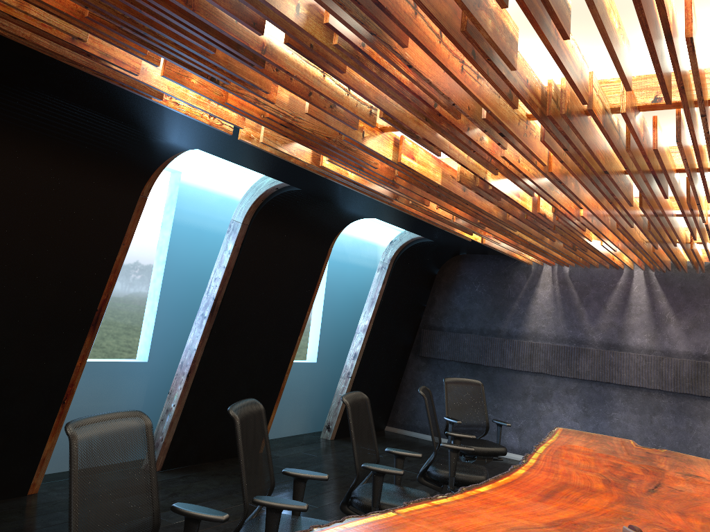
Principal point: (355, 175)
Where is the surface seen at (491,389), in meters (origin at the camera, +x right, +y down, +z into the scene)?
(2.16, 3.39, 9.58)

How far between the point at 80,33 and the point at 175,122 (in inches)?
64.0

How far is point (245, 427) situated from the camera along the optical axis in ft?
11.4

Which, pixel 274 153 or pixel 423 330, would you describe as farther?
pixel 423 330

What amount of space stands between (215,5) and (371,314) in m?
7.37

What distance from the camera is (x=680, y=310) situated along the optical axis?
850 centimetres

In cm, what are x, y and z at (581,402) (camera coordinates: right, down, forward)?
(330, 332, 886)

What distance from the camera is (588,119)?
359 centimetres

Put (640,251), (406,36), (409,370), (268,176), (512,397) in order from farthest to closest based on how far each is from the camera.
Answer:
(409,370)
(512,397)
(640,251)
(268,176)
(406,36)

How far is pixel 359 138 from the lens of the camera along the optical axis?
404 centimetres

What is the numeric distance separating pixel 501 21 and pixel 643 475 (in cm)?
420

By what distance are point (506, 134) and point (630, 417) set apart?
678 centimetres

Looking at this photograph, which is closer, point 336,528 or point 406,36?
point 406,36

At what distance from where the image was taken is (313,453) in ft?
26.3

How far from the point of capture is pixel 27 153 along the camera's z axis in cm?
456

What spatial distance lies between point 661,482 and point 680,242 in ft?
8.26

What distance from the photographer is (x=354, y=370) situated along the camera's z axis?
9.14 meters

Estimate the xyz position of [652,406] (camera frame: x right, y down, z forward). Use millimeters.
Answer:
(4106, 3194, 8384)

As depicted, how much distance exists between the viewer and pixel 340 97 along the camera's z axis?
3.37 meters

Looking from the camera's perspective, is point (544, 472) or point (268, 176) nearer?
point (544, 472)

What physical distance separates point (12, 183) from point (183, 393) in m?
3.03

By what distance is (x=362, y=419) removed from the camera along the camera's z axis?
183 inches

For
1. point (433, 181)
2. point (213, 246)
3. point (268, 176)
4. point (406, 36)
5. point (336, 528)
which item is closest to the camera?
point (406, 36)
